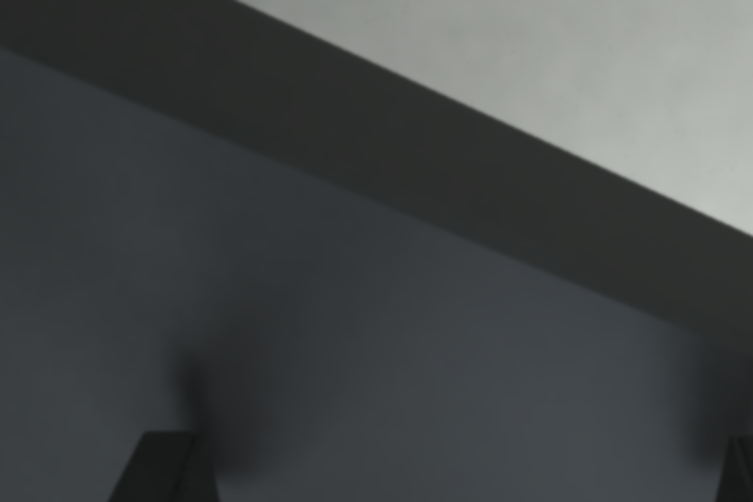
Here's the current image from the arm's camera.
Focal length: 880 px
If I wanted my jaws lined up with pixel (324, 268), how far would I slide sideways (meters)? Positive means right. -> -0.016
What's the distance from the claw tips to pixel (610, 357) (meters)? -> 0.025
The gripper tips — how far from pixel (448, 210) (meters)? -> 0.039
